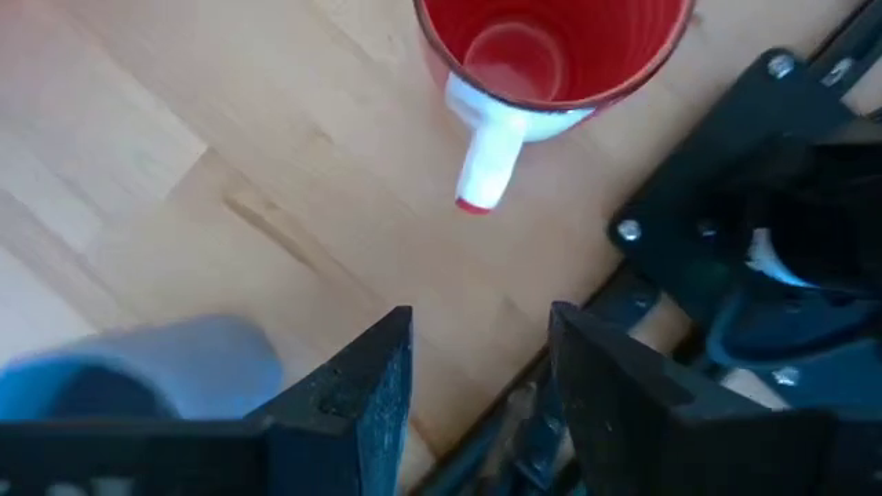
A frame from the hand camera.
Query: Compute the lateral displacement of the red mug from the center of the fingertips. Tell me briefly.
Result: Just about 0.039 metres to the right.
Query: How much higher or lower than the tool line is the red mug, as seen by the wrist camera? Tell me briefly.
Result: Roughly 0.065 metres up.
Query: After going 0.09 metres forward, am I still short of the red mug? Write 1 for yes and 0 for no.
Result: 1
